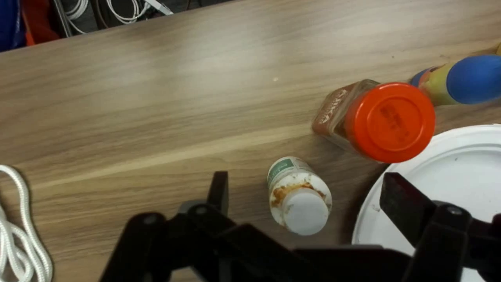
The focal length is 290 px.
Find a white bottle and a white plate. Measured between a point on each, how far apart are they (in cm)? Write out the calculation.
White bottle: pixel (300, 192), depth: about 17.0 cm
White plate: pixel (453, 171), depth: about 25.7 cm
Gap across the image: about 15.2 cm
Depth gap = 25.7 - 17.0 = 8.7 cm
Total distance = sqrt(gap across the image^2 + depth gap^2) = sqrt(15.2^2 + 8.7^2) = 17.5 cm
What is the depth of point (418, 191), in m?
0.131
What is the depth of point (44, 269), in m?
0.273
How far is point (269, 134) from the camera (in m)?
0.262
